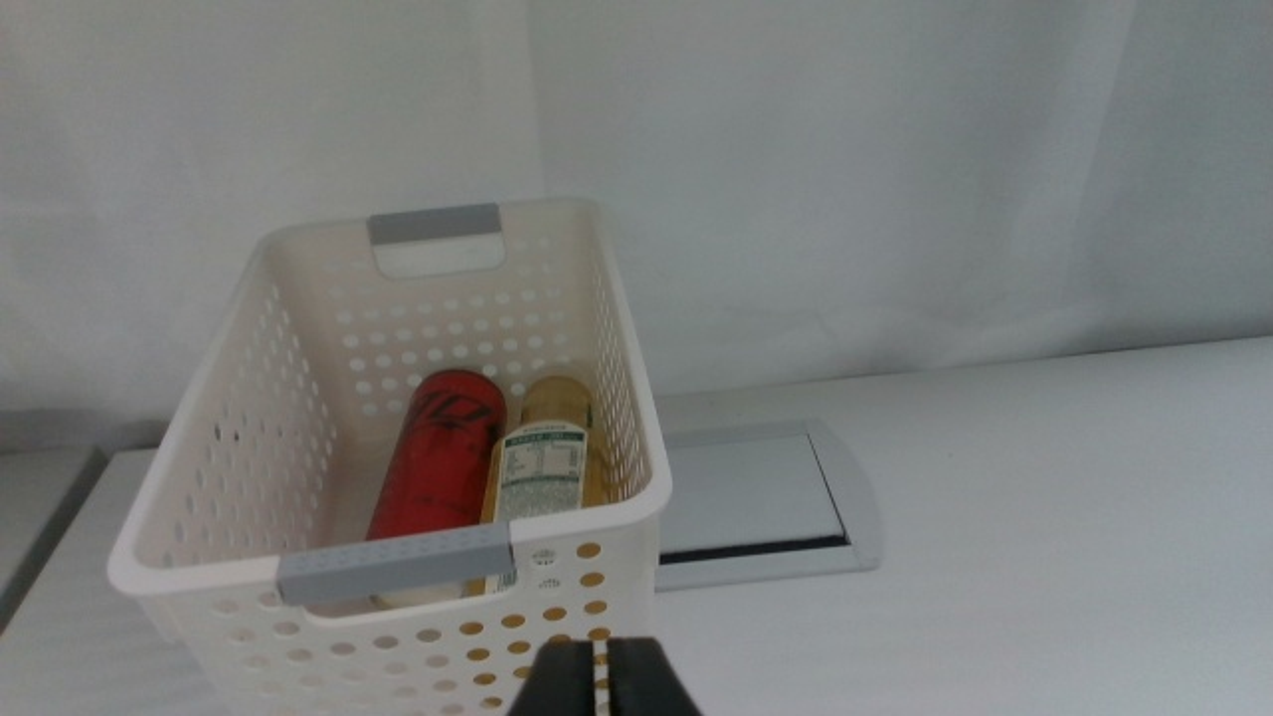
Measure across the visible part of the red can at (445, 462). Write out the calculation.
True size ≈ 4.5 cm
Opposite edges: (396, 447), (486, 475)
Size in the image = √((486 - 396)² + (475 - 447)²) = 94 px
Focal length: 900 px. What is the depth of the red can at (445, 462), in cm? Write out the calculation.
Depth = focal length · true size / size in the image = 900 · 4.5 / 94 = 43.1 cm
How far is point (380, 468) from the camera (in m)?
0.53
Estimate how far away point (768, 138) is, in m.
0.50
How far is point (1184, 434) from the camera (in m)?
0.52
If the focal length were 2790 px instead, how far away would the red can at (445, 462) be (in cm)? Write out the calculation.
Depth = focal length · true size / size in the image = 2790 · 4.5 / 94 = 133.6 cm
